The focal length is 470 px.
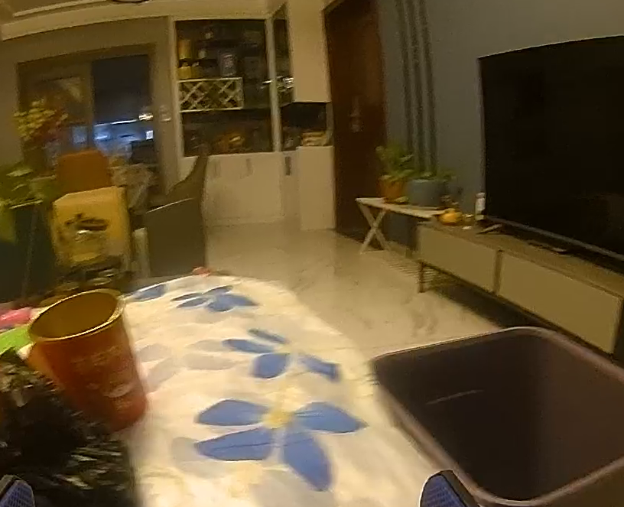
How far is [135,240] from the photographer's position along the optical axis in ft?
7.204

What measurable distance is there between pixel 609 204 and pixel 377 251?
2156 millimetres

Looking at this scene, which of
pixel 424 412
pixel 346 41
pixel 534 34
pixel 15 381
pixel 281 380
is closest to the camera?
pixel 15 381

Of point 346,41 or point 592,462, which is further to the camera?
point 346,41

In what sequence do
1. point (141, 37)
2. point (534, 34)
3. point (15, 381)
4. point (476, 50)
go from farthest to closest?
point (141, 37) > point (476, 50) > point (534, 34) > point (15, 381)

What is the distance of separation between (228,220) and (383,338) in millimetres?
3504

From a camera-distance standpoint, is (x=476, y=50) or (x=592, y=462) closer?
(x=592, y=462)

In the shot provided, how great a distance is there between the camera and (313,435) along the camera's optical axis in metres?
0.276

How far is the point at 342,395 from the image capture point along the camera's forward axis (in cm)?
34.2

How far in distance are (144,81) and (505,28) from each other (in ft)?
12.941

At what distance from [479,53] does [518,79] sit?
0.566 m

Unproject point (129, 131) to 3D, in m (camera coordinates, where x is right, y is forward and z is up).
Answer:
(-1.938, 4.877, 1.418)

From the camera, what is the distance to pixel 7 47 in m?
4.192

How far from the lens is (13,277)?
652 millimetres

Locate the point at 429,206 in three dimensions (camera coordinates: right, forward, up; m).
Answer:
(0.693, 2.742, 0.291)

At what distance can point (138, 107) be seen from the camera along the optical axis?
486.5cm

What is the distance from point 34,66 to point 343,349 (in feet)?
18.044

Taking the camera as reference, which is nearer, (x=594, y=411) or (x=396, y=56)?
(x=594, y=411)

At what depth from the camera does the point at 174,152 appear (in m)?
5.020

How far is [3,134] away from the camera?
173.48 inches

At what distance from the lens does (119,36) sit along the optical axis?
4610 millimetres

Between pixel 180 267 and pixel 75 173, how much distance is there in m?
1.347

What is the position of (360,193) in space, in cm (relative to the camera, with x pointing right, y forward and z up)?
(44.4, 426.8, 54.5)
